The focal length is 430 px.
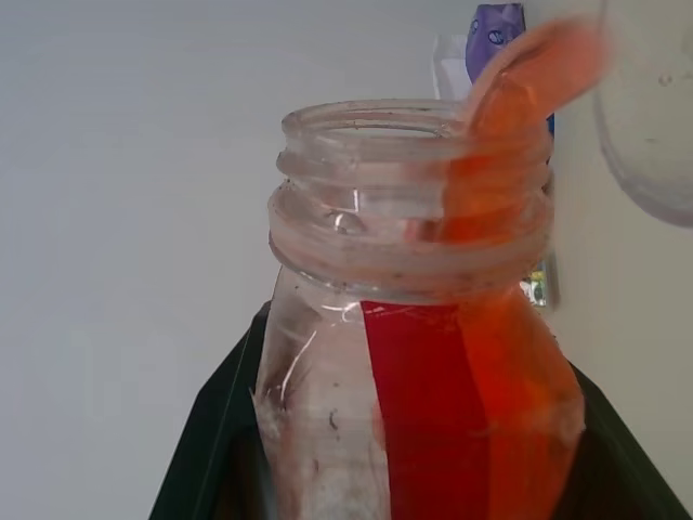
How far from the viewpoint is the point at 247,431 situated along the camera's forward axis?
0.062 metres

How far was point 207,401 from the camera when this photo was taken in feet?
0.224

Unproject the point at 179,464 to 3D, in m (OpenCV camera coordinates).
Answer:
(-0.024, 0.029, 0.060)

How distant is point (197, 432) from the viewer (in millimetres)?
63

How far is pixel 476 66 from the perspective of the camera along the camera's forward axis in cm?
56.2

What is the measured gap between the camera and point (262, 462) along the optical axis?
6.4 cm

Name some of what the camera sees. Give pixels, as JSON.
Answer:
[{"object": "bottle", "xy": [412, 358]}, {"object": "translucent orange drink", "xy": [510, 325]}]

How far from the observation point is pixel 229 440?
0.061 m

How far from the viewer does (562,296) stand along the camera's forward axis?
0.438 meters

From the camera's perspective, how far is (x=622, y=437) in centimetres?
6.8
